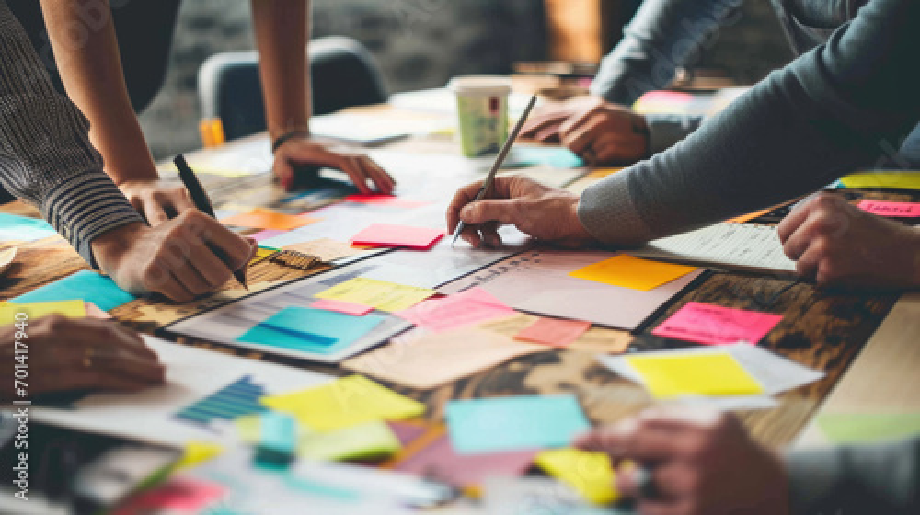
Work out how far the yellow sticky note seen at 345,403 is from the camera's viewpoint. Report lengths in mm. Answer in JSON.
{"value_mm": 653}

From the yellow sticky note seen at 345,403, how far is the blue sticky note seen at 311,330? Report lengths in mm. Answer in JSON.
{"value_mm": 111}

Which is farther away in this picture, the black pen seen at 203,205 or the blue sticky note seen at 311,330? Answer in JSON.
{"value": "black pen"}

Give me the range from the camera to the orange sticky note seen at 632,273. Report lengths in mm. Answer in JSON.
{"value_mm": 846}

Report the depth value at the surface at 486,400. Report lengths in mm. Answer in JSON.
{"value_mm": 655}

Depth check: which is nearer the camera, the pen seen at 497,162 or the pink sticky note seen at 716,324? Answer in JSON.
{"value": "pink sticky note"}

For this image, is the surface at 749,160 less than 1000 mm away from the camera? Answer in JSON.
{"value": true}

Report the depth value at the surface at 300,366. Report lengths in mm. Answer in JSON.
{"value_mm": 700}

